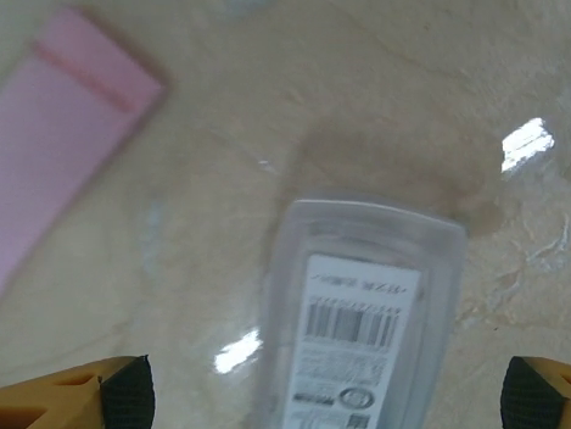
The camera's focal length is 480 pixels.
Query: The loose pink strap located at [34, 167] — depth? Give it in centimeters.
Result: 12.1
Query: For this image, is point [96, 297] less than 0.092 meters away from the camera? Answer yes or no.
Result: No.
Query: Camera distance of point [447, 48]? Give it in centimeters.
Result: 9.8
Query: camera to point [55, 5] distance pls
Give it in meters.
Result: 0.103
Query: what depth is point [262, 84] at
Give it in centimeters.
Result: 10.6
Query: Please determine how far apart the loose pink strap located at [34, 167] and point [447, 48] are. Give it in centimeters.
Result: 10.1
